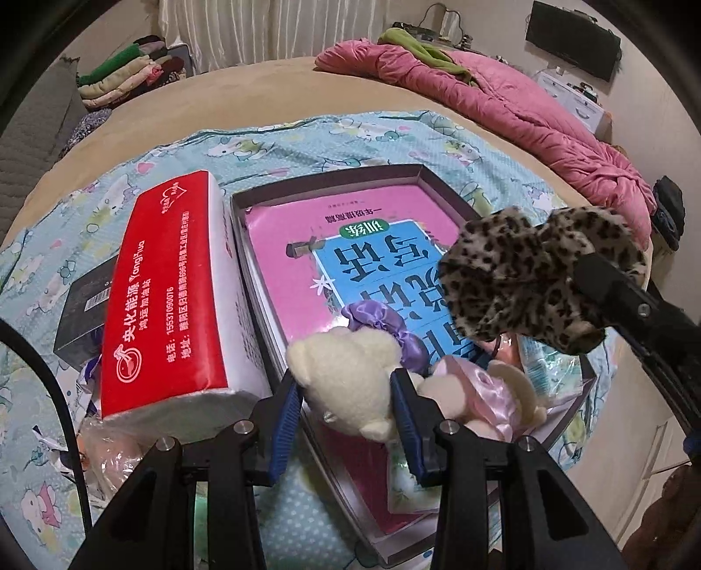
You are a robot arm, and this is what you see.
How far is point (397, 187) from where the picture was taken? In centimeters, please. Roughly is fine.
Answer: About 29 cm.
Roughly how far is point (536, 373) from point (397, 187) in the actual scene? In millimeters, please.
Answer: About 249 mm.
